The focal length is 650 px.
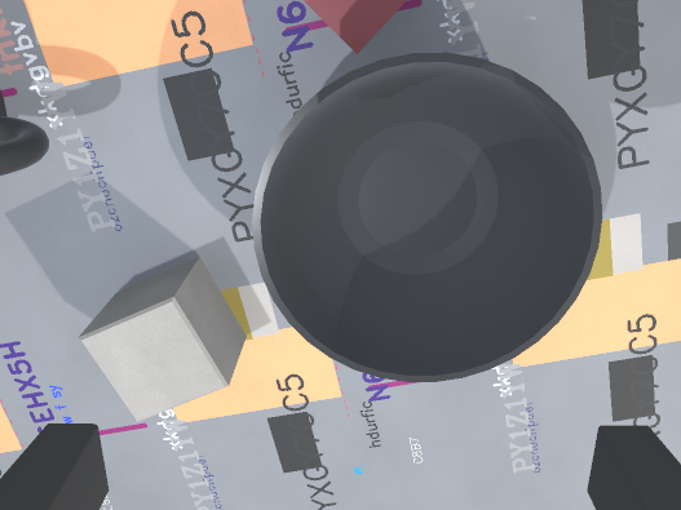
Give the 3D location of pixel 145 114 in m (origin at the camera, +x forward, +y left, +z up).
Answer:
(0.266, 0.080, 0.058)

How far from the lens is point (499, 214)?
10.60 inches

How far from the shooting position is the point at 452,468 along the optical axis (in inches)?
12.83

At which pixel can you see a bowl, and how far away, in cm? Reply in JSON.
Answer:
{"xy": [427, 217], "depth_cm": 27.3}

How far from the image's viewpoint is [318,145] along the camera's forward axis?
24.8 centimetres

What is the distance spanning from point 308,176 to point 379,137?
0.033 m

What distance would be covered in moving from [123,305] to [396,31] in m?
0.156

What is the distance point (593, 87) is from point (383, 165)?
89 mm

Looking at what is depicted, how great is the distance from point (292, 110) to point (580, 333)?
6.47 inches

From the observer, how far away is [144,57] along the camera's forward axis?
0.257 metres

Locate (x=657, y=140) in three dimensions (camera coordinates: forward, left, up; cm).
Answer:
(26.1, -12.9, 4.7)

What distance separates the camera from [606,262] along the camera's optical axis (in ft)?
0.924

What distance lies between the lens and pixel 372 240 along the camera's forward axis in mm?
278

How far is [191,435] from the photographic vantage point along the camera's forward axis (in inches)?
12.76

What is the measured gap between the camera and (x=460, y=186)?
26.7 centimetres

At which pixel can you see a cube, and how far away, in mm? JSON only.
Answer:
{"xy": [166, 340], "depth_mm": 254}
